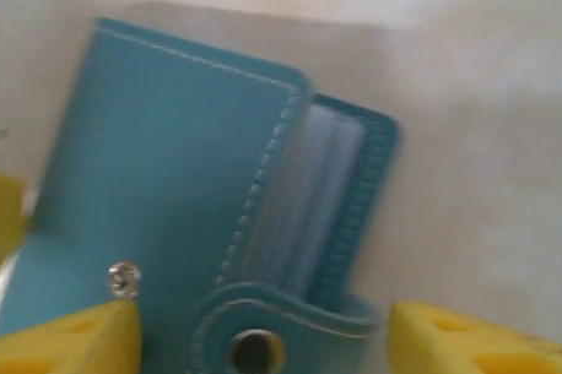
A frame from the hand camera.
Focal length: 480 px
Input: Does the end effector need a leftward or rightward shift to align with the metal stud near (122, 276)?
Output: Left
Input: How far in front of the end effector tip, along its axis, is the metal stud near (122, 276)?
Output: 0.5 inches
